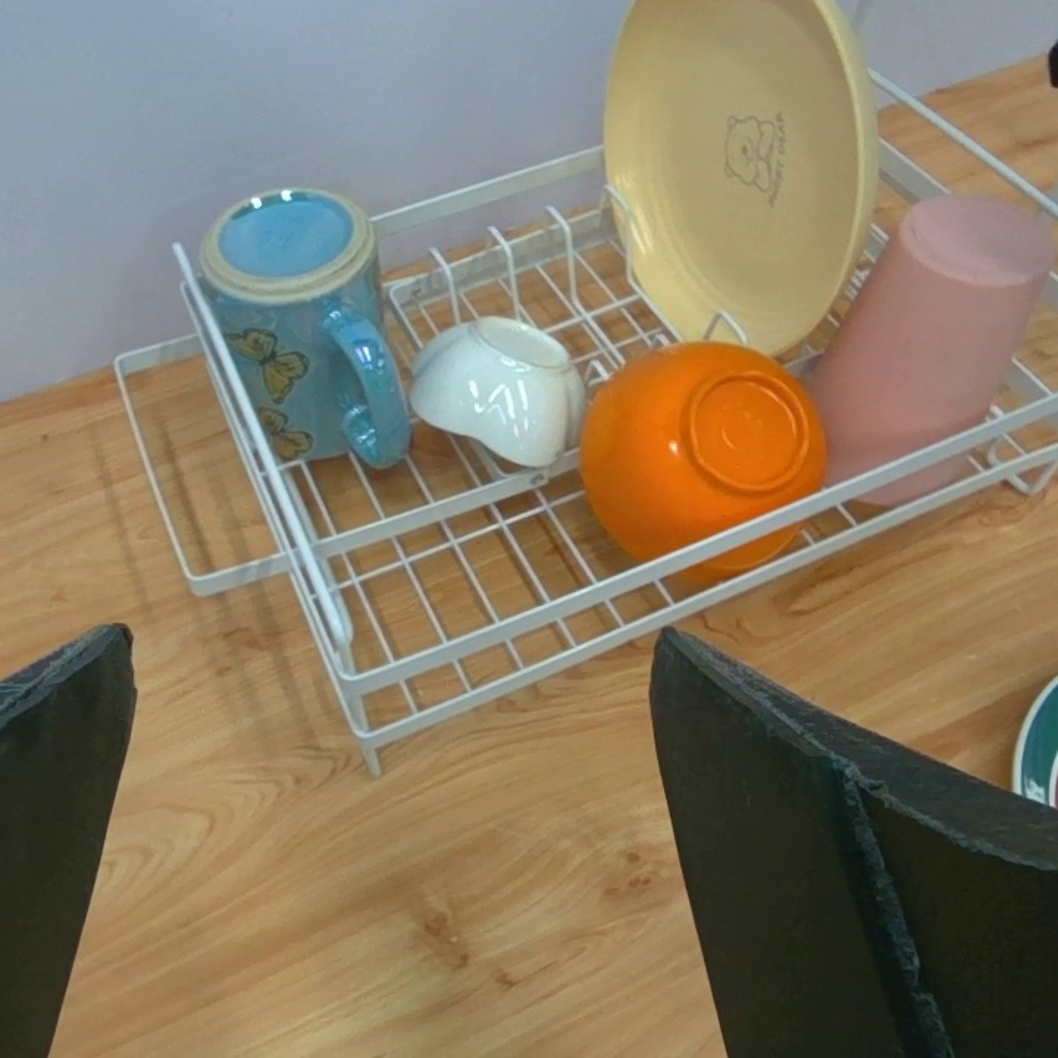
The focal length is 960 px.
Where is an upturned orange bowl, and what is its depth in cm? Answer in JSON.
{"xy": [700, 451], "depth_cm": 40.9}
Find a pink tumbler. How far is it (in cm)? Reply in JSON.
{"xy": [932, 331], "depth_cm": 40.0}
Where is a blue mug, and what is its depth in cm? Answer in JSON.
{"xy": [293, 331], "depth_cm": 44.4}
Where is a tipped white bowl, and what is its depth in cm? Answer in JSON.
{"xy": [501, 394], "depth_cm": 45.9}
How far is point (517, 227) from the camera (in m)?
0.64
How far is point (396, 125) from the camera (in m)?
0.59
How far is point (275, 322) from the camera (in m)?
0.44
